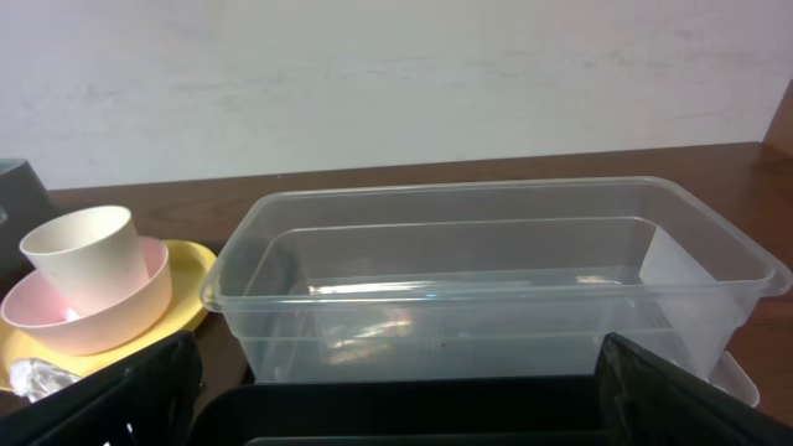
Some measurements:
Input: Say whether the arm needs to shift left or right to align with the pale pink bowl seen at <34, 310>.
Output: left
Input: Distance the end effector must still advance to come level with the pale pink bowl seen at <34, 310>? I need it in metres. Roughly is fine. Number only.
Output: 0.18
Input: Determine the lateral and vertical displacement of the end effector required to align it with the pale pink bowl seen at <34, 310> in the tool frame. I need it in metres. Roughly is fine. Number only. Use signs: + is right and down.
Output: (-0.28, 0.12)
